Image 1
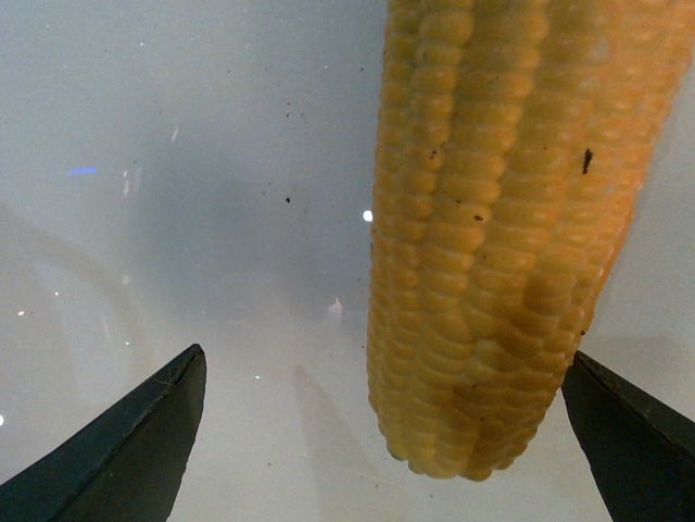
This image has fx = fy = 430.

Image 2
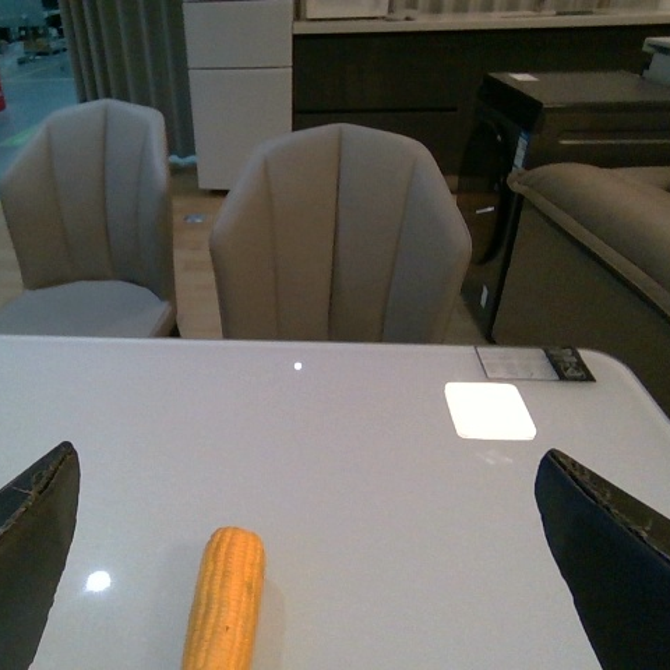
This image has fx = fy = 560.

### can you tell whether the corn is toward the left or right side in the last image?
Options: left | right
left

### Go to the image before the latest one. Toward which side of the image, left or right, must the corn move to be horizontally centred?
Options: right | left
left

